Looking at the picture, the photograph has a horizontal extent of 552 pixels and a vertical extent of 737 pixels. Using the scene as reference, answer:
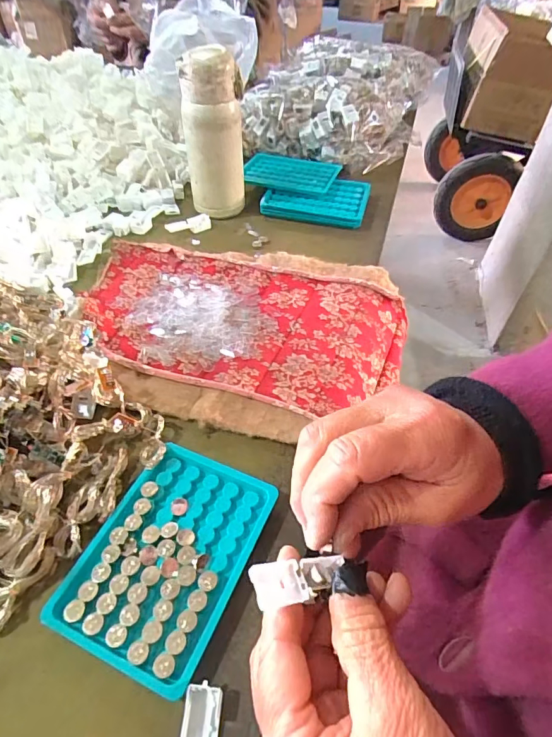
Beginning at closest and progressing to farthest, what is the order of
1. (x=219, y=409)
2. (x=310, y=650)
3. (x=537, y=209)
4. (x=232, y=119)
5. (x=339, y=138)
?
(x=310, y=650), (x=219, y=409), (x=232, y=119), (x=339, y=138), (x=537, y=209)

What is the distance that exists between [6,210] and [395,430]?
0.524 meters

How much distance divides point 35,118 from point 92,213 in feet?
0.591

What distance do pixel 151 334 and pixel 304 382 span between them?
0.153 m

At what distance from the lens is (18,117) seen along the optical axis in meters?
0.593

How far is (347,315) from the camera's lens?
43.3cm

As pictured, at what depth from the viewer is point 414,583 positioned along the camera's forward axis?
0.347 meters

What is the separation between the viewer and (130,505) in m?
0.295

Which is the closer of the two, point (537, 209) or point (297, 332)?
point (297, 332)

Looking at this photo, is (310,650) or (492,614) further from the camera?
(492,614)

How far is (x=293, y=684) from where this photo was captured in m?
0.181

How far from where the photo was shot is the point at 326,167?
24.22 inches

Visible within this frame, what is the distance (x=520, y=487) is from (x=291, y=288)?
29.0 centimetres

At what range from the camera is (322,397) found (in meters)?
0.364

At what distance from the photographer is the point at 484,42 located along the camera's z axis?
143.3cm

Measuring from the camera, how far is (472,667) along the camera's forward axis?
0.834 feet

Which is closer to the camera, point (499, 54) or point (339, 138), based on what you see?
point (339, 138)

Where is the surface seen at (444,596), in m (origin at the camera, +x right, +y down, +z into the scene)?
(0.127, 0.171, 0.329)

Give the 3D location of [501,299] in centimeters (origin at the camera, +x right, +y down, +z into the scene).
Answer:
(72.9, -22.3, 141.3)

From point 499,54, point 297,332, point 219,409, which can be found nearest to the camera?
point 219,409

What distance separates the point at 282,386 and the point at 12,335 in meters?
0.222

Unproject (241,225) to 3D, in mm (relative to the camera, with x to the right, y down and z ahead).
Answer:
(-44, -182, 559)

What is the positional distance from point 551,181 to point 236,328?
3.742 feet
